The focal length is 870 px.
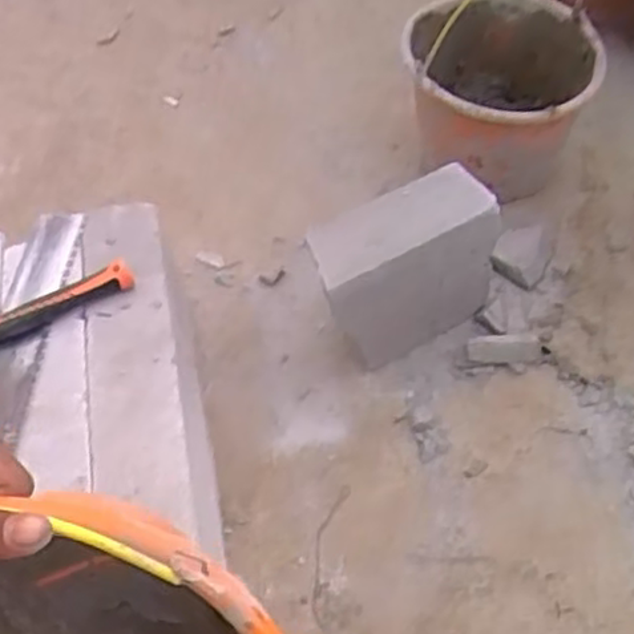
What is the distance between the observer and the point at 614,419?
1134 millimetres

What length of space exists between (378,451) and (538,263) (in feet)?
1.30

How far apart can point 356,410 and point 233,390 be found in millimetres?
174

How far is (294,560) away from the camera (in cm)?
104.4

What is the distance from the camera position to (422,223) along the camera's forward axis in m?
1.07

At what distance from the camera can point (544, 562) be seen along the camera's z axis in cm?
102.0

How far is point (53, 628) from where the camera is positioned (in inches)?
24.41

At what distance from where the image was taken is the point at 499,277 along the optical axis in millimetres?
1274

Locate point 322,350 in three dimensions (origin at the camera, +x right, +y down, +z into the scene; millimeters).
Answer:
(8, 48, 1263)

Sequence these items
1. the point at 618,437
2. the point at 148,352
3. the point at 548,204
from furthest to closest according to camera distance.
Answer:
the point at 548,204, the point at 618,437, the point at 148,352

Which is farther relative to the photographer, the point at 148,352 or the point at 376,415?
the point at 376,415

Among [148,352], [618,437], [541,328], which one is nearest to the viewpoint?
[148,352]

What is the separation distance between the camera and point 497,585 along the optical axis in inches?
39.83

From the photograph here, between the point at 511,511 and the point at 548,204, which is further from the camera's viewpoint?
the point at 548,204

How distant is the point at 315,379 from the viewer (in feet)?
4.04

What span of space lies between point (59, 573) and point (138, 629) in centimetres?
7.0

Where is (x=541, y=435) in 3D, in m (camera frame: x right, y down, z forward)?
(0.292, 0.154, 1.128)

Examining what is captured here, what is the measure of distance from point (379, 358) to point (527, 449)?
0.24 meters

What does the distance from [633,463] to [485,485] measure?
0.609 ft

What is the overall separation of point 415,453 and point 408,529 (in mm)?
107

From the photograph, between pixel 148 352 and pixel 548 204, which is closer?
pixel 148 352

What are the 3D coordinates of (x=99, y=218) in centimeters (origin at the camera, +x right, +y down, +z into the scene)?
(-28.2, -12.7, 113.3)

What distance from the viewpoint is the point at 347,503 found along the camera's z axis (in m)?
1.10
